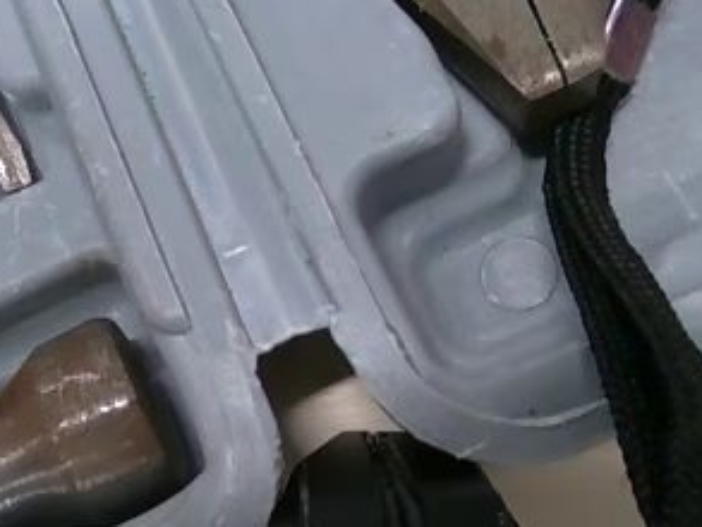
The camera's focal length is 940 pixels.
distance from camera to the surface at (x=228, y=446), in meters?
0.084 m
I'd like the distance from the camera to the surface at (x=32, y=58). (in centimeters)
10.0 cm
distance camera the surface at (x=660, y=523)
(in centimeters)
7.7 cm
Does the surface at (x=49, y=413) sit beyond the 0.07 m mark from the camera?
yes
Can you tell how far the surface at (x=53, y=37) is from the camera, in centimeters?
10.0 cm
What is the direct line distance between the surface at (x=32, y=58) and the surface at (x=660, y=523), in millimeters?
77 mm
